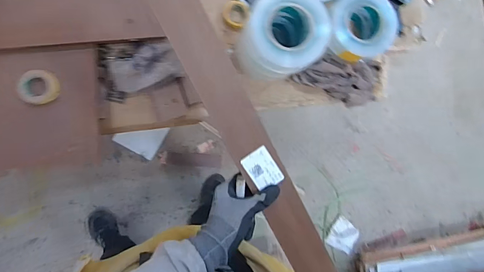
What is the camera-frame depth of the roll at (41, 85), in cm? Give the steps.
Edge pixels: (16, 87), (60, 87)
True span parallel to the image plane ≈ 7.9 cm
Span in pixels = 60 - 16 = 44 px
Focal length ≈ 330 px
Distance from the camera = focal length * true span / span in pixels = 330 * 7.9 / 44 = 59.2 cm
